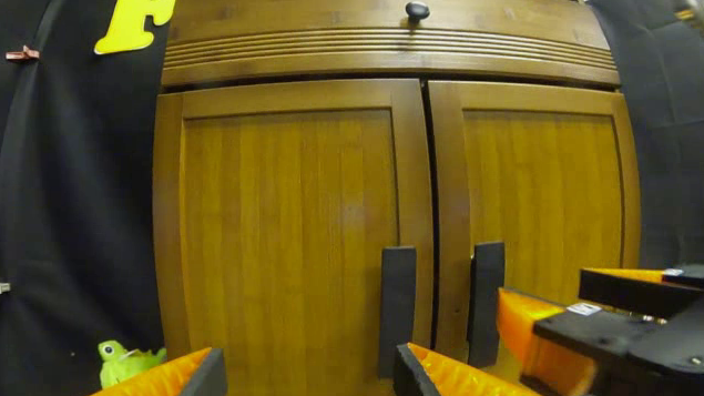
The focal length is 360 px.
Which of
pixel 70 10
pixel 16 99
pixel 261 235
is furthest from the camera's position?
pixel 70 10

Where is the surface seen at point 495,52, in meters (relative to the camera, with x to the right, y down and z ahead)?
(0.166, -0.181, 0.346)

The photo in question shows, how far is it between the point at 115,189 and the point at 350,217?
681 mm

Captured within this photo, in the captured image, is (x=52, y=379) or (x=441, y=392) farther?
(x=52, y=379)

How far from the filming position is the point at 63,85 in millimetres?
669

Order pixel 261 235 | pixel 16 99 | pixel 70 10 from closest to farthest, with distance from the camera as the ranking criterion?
pixel 261 235
pixel 16 99
pixel 70 10

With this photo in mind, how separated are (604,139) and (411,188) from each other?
0.267m

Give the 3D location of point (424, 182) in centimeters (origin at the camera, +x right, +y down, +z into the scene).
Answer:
(7.0, -1.7, 33.8)

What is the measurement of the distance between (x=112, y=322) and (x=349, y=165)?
822 millimetres

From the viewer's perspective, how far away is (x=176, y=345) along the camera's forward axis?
317 mm

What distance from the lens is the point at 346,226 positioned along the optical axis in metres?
0.336

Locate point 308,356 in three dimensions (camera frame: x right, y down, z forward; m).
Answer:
(-0.040, 0.187, 0.332)

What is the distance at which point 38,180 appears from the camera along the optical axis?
0.652m

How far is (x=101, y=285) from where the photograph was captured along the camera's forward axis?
0.702m

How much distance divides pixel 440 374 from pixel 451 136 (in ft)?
0.878

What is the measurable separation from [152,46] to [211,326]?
2.675ft

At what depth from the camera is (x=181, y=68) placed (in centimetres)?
32.6

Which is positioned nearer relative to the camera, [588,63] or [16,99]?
[588,63]

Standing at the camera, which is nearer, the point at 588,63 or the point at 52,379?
the point at 588,63

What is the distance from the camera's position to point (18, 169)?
1.989 ft

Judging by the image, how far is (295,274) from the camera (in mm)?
332

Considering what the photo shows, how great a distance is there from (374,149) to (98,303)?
0.841m

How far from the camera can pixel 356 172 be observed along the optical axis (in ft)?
1.106
